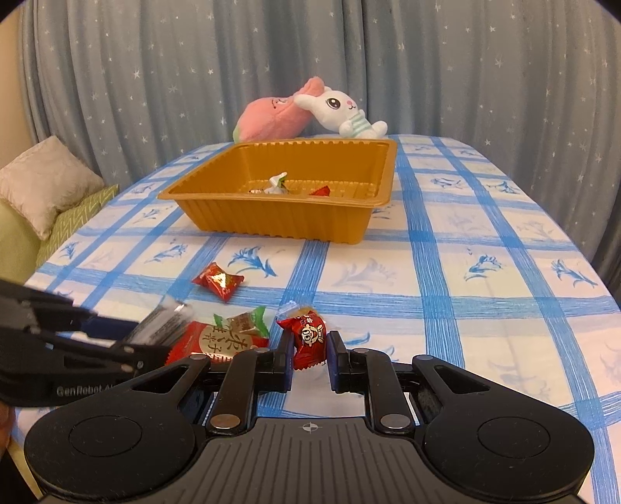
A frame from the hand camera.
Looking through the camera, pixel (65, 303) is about 15.4 cm away.
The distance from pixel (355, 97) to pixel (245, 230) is 60.9 cm.
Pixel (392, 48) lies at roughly 58.7 cm from the camera.
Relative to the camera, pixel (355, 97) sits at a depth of 70.7 cm.
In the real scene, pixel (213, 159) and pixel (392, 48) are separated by 58.8 cm, point to point.
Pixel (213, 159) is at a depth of 40.5 cm.
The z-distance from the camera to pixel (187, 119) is 83.4 cm.
